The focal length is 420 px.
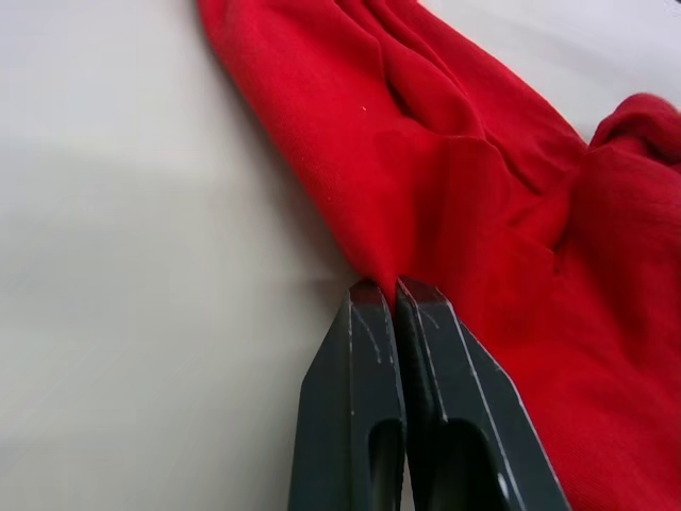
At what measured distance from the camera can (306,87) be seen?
0.125 meters

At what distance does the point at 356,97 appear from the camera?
0.137 metres

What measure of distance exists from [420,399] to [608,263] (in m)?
0.093

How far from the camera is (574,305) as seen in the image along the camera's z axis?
116mm

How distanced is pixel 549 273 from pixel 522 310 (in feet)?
0.057

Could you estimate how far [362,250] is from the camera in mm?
91

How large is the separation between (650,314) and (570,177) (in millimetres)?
55

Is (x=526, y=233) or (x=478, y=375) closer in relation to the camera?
(x=478, y=375)

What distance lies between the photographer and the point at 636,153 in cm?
14.7

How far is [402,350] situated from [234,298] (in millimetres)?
46

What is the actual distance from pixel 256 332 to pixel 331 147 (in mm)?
50

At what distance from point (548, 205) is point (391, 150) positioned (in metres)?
0.056

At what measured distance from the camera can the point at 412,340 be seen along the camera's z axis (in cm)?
6.9

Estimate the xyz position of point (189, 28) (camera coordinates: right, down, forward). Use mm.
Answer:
(-57, -85, 156)

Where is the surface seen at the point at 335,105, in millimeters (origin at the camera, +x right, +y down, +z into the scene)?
(-2, -44, 125)

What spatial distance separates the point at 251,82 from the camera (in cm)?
12.4

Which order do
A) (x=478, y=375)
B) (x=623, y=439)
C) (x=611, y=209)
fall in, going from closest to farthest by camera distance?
(x=478, y=375) → (x=623, y=439) → (x=611, y=209)

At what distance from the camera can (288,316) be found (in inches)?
4.01

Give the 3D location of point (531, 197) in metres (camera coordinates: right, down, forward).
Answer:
(0.064, -0.019, 0.140)

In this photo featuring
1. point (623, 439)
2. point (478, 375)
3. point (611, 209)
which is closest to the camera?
point (478, 375)

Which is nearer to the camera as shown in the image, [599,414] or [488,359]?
[488,359]

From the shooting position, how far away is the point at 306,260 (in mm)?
113

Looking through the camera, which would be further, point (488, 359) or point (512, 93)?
point (512, 93)
